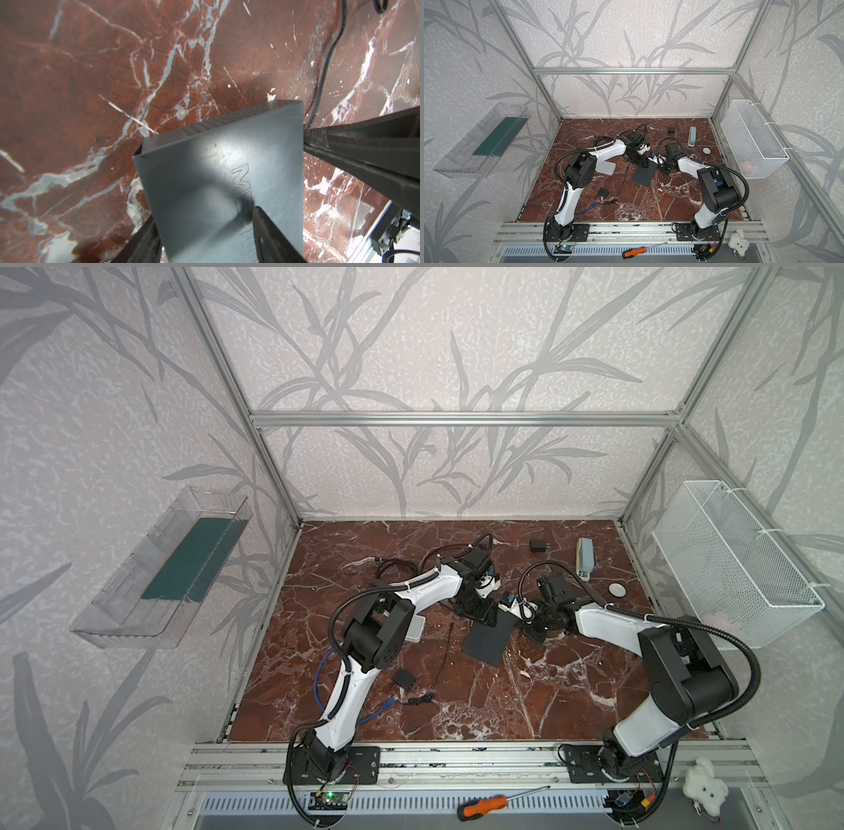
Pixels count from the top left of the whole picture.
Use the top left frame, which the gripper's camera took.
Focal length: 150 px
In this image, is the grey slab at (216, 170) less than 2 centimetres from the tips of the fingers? no
